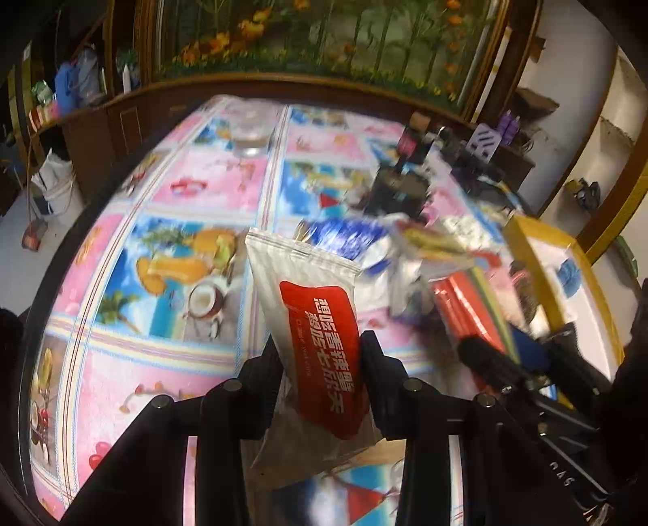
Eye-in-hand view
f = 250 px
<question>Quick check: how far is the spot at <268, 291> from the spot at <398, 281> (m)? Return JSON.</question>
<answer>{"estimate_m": 0.119}</answer>
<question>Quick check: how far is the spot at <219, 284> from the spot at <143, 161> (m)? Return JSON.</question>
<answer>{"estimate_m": 0.259}</answer>
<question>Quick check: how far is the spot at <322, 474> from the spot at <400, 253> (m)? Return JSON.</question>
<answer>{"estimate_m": 0.179}</answer>
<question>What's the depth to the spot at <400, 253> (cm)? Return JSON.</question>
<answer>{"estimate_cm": 20.1}</answer>
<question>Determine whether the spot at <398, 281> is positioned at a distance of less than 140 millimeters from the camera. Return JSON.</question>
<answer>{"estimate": false}</answer>
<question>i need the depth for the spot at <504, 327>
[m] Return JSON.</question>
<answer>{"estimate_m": 0.130}</answer>
